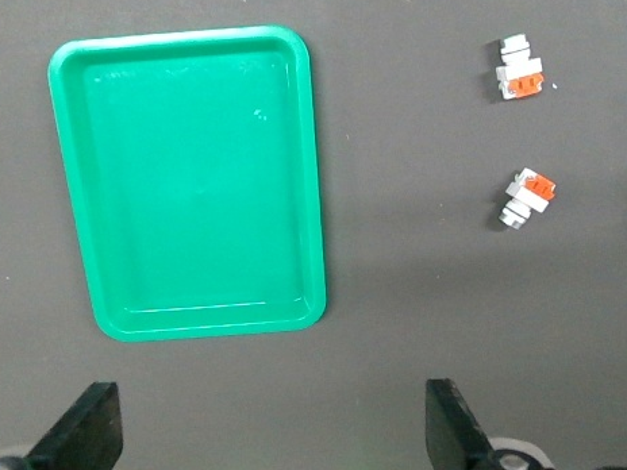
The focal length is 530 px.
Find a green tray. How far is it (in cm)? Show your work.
Position in the image: (188, 137)
Edges: (176, 34), (199, 335)
Span in the image = √((199 − 176)² + (335 − 34)²) = 302 px
Real span ≈ 32.8 cm
Distance from the camera = focal length × real span ÷ span in the image = 530 × 32.8 ÷ 302 = 57.6 cm
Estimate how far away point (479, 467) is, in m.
0.107
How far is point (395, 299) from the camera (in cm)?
62.3
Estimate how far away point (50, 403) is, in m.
0.653
